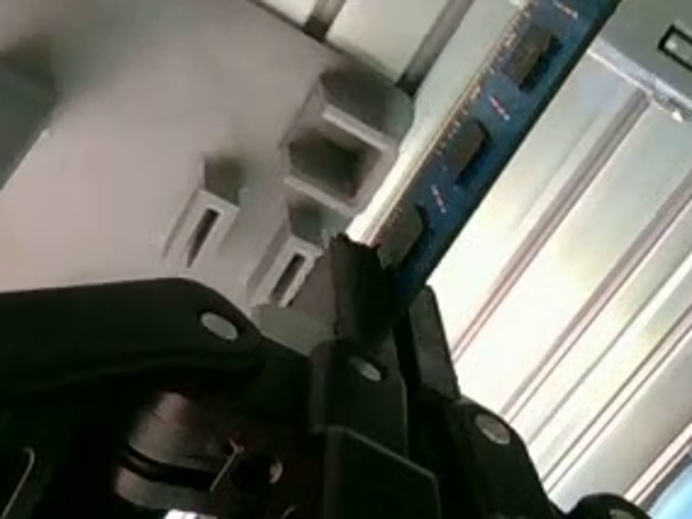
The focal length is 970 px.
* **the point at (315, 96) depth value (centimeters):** 35.4
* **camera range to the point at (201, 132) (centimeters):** 35.8
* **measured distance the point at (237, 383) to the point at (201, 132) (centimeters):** 25.6
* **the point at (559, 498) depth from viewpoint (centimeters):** 44.3
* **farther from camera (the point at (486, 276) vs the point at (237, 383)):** point at (486, 276)
